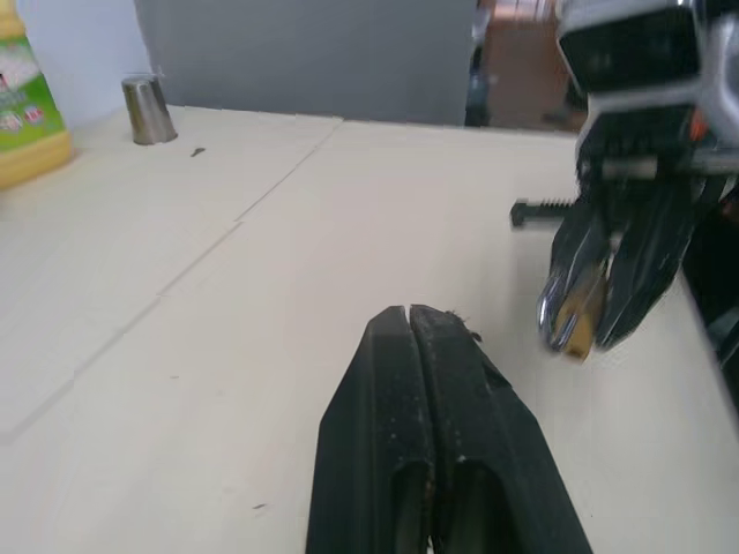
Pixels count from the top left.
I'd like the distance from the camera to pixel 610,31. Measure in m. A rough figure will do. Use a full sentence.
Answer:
Pixel 610,31 has a depth from the camera of 0.15m.
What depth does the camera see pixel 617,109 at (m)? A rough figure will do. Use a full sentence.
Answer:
In this image, the depth of pixel 617,109 is roughly 0.17m.
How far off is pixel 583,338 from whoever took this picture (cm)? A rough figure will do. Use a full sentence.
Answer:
Measured from the camera, pixel 583,338 is 14cm away.
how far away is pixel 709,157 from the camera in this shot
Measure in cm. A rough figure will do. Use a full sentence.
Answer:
The distance from the camera to pixel 709,157 is 16cm.
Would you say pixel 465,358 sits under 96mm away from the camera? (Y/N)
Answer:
Y
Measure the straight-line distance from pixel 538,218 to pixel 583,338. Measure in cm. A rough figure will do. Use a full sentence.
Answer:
The distance from pixel 538,218 to pixel 583,338 is 10cm.
